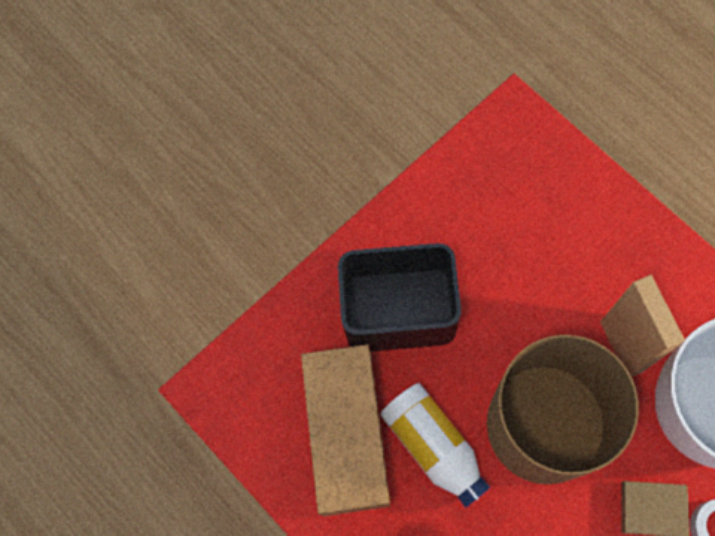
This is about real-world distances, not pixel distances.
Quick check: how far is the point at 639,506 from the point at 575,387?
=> Around 125 millimeters
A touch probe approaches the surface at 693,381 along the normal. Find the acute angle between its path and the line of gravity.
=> Around 0 degrees
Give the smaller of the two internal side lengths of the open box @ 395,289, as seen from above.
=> Around 73 millimeters
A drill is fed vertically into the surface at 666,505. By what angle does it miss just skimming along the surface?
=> Around 90 degrees
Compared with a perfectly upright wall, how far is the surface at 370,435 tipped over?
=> Around 89 degrees
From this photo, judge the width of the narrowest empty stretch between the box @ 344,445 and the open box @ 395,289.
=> Around 8 millimeters
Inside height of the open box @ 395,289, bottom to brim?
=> Around 72 millimeters
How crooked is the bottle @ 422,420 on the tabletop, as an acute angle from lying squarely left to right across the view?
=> Around 53 degrees
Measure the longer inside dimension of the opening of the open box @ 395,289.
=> Around 102 millimeters
